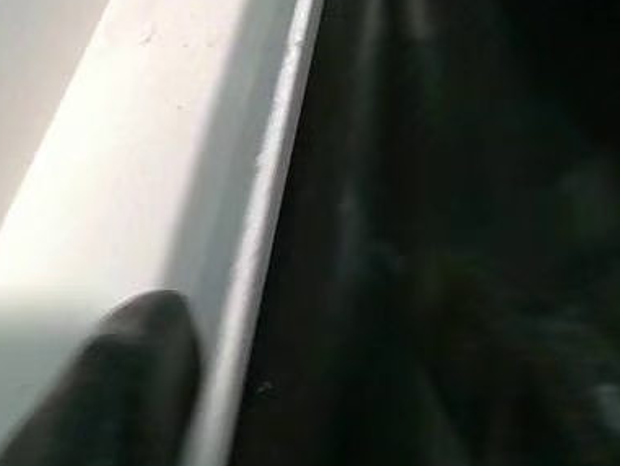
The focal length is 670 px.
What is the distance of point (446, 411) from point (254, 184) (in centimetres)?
5.6

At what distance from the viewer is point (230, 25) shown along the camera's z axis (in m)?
0.153

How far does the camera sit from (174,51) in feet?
0.523

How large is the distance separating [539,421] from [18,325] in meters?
0.091

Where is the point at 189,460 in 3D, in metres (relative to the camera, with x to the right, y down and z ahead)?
(-0.016, 0.029, 0.084)

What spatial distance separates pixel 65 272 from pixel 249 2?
0.078 m

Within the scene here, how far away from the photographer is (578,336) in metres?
0.083

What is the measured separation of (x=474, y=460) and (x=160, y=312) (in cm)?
4.1

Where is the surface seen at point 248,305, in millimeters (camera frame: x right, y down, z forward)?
(-10, 11, 102)

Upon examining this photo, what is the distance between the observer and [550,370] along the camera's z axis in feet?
0.234

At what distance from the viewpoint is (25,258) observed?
0.132 metres

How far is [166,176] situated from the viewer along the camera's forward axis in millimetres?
129

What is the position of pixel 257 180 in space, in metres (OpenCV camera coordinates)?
(-0.010, -0.010, 0.120)

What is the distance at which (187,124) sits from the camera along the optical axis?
0.450ft

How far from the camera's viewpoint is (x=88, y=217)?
0.430 feet

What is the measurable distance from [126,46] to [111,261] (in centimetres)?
8.8

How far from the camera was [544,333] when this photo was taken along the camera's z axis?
0.259 ft

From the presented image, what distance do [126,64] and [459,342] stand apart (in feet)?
0.408
